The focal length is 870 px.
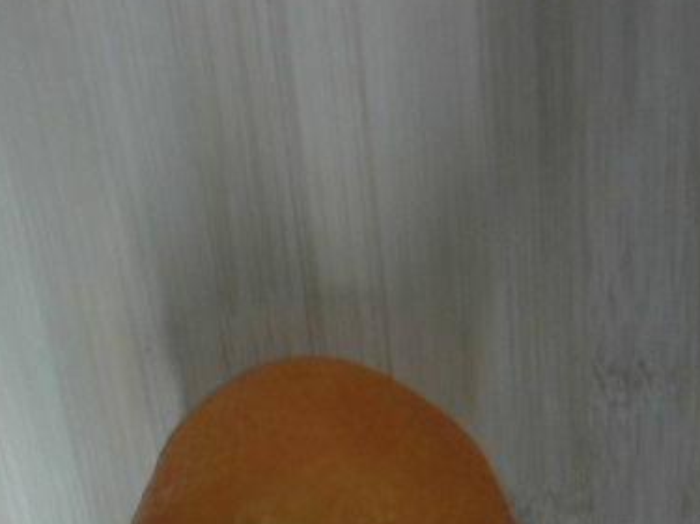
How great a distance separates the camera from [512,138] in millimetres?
174

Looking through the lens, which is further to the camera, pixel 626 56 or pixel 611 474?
pixel 611 474

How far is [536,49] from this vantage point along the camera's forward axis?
0.170 metres

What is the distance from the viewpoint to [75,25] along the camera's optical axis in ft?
0.561

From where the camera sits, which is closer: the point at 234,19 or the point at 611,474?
the point at 234,19

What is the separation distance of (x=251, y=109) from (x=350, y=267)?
1.49 inches

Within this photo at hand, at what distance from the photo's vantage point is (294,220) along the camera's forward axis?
0.179 m

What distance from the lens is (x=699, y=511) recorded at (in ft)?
0.634

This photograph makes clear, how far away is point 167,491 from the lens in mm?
137

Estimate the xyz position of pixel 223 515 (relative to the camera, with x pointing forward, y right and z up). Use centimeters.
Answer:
(12.7, -1.9, -3.8)

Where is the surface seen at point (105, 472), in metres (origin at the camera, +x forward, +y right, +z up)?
(0.194, -0.057, -0.049)

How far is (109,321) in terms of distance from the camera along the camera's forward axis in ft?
0.607

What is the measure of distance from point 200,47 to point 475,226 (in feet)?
0.213

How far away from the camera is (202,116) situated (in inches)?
6.86

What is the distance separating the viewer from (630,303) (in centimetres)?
18.2

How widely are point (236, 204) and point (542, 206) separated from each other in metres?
0.061

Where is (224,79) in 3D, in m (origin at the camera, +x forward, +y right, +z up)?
(0.173, -0.025, 0.036)

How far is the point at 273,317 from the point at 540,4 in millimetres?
80

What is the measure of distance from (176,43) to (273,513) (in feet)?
0.311
